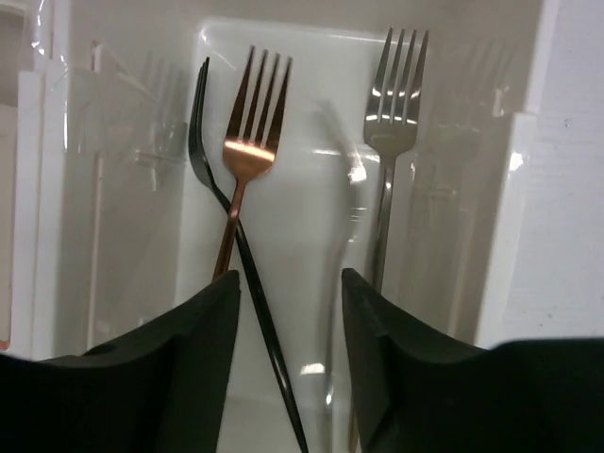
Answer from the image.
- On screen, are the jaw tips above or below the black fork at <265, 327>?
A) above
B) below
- A
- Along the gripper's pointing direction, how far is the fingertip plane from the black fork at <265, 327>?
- 0.9 cm
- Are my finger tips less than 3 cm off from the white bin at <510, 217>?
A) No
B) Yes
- A
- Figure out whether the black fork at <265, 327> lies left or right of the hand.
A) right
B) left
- B
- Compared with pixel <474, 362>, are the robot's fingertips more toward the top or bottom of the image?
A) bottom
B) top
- B
